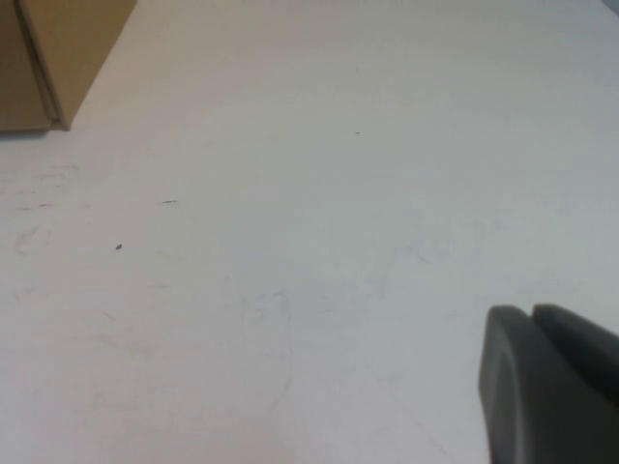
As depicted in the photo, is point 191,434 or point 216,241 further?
point 216,241

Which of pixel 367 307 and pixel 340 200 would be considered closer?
pixel 367 307

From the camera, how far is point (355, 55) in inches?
21.48

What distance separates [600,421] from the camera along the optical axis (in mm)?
73

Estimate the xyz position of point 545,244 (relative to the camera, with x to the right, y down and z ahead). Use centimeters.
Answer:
(14.2, 0.3, 34.2)

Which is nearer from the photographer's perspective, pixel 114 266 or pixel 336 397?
pixel 336 397

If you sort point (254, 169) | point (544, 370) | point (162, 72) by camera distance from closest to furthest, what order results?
point (544, 370), point (254, 169), point (162, 72)

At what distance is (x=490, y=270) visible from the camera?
32.6cm

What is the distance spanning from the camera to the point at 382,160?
1.347 ft

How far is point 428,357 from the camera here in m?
0.282

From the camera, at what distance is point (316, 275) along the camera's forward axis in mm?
325

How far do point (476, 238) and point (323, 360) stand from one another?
5.03 inches

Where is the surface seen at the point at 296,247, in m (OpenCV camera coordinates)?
(-0.003, 0.005, 0.343)

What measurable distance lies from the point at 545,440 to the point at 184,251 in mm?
291

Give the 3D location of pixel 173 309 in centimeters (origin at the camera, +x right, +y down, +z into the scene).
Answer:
(-6.7, 3.8, 30.8)

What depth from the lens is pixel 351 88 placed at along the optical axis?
0.496m

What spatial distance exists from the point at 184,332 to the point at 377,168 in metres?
0.182

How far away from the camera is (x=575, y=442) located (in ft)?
0.223

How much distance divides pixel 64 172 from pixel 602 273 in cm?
34.5

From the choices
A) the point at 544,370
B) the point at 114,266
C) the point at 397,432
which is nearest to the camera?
the point at 544,370

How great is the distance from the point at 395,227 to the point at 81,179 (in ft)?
0.702

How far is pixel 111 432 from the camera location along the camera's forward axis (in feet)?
0.835

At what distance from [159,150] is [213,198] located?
75 mm
